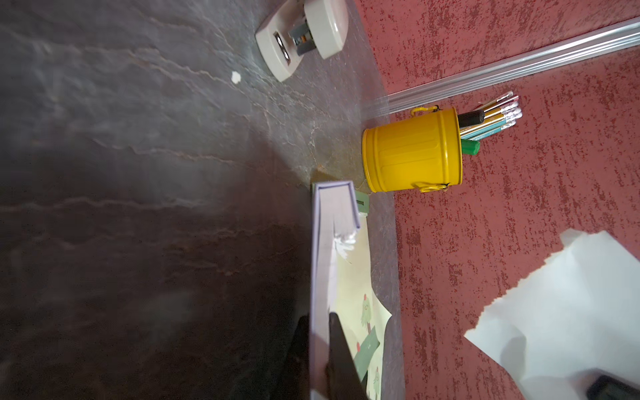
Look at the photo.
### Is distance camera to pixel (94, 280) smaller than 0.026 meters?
No.

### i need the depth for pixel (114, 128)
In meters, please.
0.070 meters.

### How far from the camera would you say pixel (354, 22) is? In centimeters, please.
33.9 centimeters.

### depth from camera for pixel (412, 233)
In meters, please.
0.536 meters.

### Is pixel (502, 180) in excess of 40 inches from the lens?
No.

